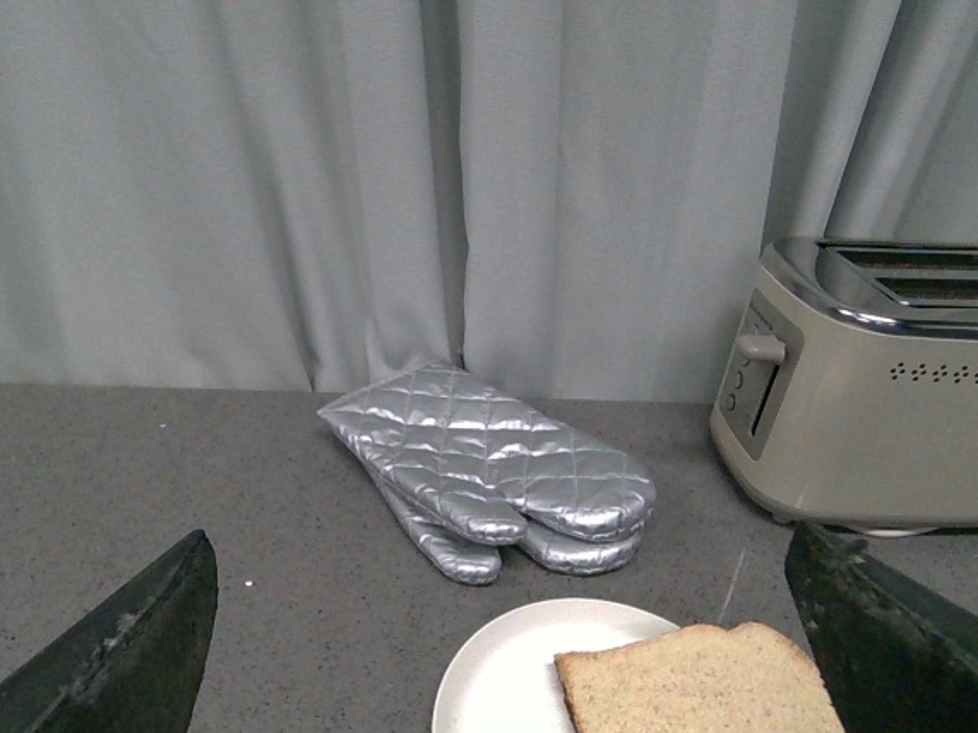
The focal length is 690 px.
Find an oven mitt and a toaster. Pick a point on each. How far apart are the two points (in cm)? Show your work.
Oven mitt: at (470, 458), depth ≈ 55.6 cm
Toaster: at (846, 406), depth ≈ 46.1 cm
Difference across the image ≈ 25.4 cm
Depth difference = 55.6 − 46.1 = 9.5 cm
Distance = √(difference across the image² + depth difference²) = √(25.4² + 9.5²) = 27.1 cm
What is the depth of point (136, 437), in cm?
61.9
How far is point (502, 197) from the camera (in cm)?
56.6
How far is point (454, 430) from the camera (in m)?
0.59
